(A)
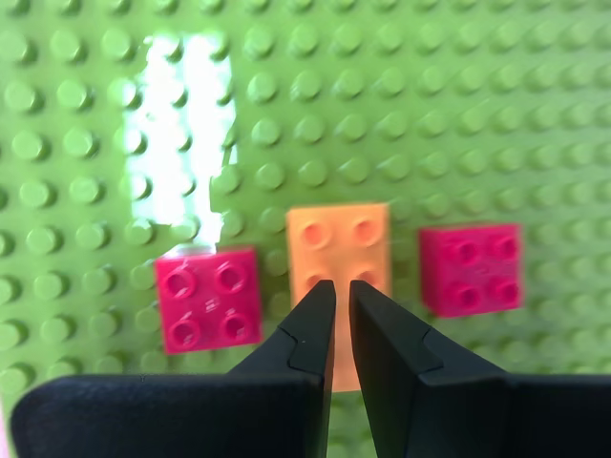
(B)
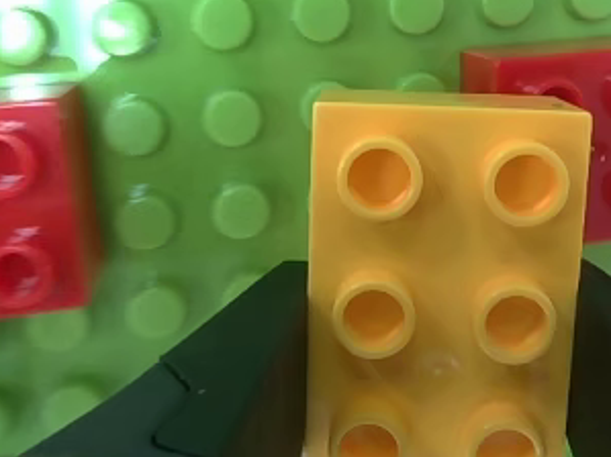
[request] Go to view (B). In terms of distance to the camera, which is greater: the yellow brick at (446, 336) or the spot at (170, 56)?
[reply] the spot at (170, 56)
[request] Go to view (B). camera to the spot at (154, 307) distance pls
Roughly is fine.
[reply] about 0.15 meters
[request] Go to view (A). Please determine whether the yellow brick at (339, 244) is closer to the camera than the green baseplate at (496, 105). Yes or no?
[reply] yes
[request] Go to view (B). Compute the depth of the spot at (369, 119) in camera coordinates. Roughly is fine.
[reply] about 0.09 meters
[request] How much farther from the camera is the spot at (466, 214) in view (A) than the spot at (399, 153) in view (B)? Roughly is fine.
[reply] 0.06 meters
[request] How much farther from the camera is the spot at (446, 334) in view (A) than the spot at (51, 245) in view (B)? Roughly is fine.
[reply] 0.04 meters
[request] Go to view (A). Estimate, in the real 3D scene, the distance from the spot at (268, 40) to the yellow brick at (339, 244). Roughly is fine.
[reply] about 0.08 meters
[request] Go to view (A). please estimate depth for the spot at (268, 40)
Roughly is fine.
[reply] about 0.14 meters
